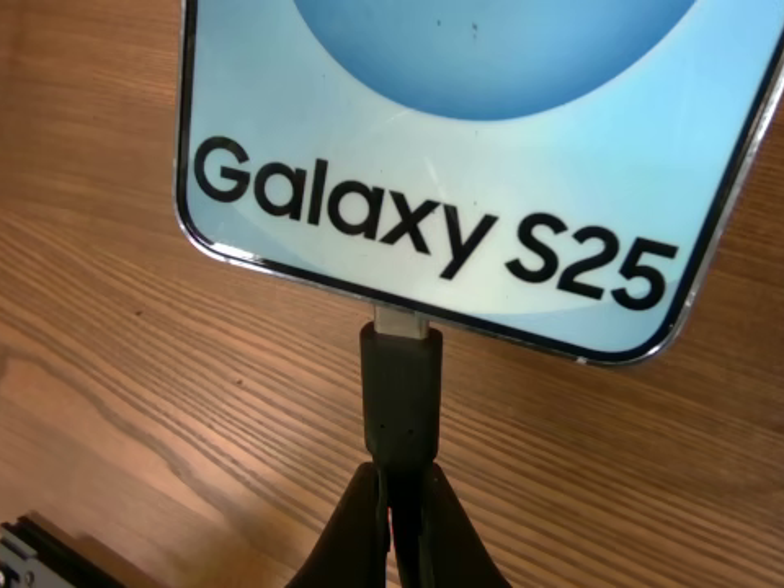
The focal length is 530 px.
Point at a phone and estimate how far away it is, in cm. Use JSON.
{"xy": [466, 160], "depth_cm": 6.3}
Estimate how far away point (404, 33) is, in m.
0.061
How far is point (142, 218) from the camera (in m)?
0.393
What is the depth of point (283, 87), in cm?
6.5
